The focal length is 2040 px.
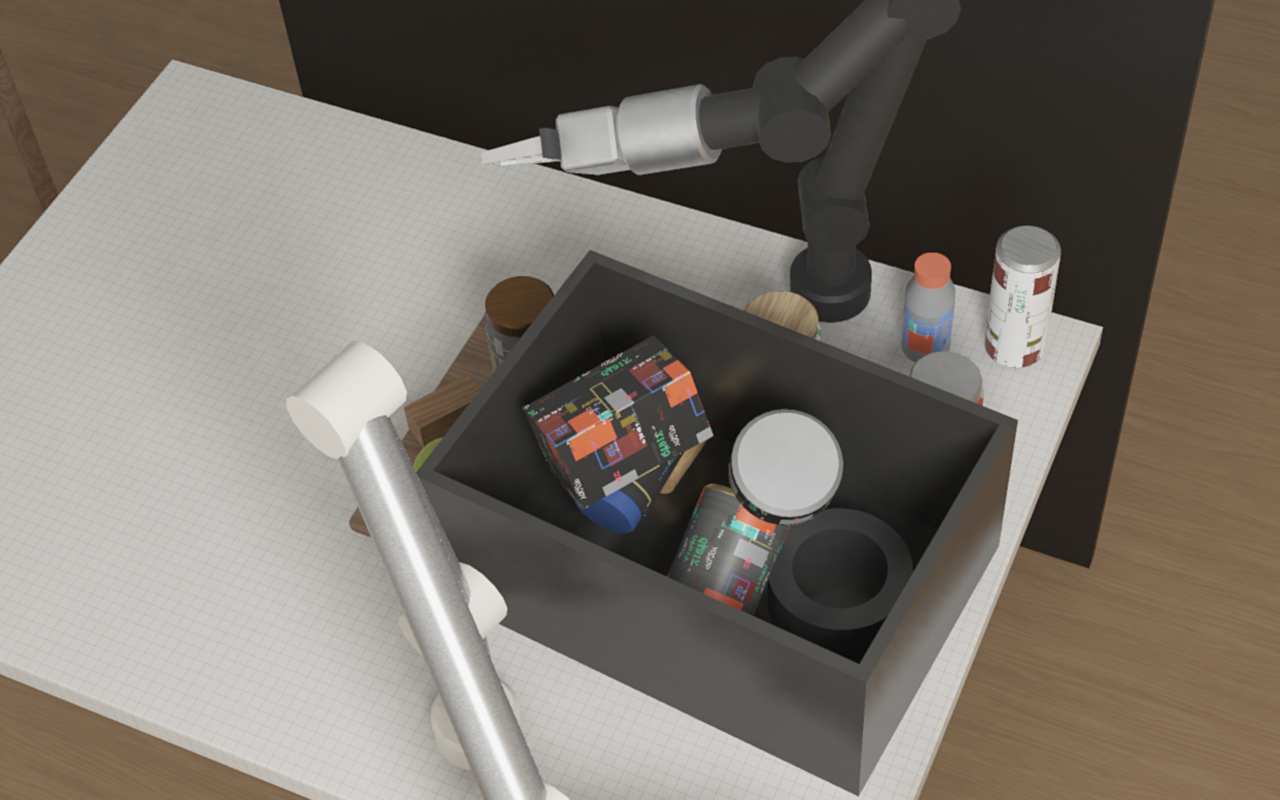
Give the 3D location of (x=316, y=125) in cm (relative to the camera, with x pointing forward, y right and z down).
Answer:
(203.6, -32.3, -27.4)

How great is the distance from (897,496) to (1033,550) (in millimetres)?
837

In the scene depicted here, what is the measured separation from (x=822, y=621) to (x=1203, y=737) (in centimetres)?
90.0

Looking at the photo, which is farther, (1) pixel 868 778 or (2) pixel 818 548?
(2) pixel 818 548

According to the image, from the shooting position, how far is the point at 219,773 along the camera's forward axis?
2344 millimetres

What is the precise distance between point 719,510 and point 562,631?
15.9 centimetres

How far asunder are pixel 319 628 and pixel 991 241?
2.742ft

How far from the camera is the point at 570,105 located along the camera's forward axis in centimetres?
221.8

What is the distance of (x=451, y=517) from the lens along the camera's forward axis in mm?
1564

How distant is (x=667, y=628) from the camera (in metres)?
1.511

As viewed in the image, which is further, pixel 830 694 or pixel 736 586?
pixel 736 586

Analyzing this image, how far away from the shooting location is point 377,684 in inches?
64.25

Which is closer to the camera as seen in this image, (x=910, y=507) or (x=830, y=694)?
(x=830, y=694)

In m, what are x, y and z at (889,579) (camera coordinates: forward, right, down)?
(1.606, 0.196, 0.141)

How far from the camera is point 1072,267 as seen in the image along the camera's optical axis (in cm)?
207.9

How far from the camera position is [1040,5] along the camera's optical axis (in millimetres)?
1843

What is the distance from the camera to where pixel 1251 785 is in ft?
7.438
